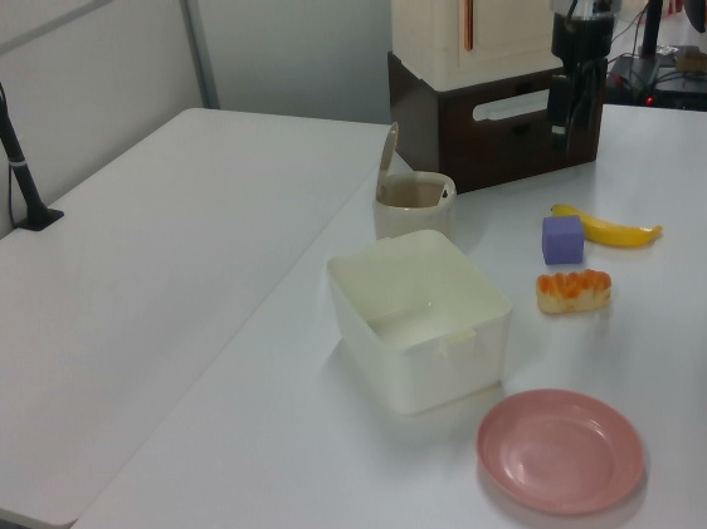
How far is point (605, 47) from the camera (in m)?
0.96
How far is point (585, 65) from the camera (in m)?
0.99
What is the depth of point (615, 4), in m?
0.93
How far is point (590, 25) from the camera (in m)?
0.94
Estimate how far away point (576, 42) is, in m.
0.95
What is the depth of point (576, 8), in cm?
92.6
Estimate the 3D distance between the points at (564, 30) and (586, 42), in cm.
3.2
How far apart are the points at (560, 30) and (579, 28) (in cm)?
2.6
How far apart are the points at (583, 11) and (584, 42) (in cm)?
3.9
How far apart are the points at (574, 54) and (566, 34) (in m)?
0.03
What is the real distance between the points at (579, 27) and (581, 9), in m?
0.02
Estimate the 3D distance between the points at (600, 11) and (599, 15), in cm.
1.7
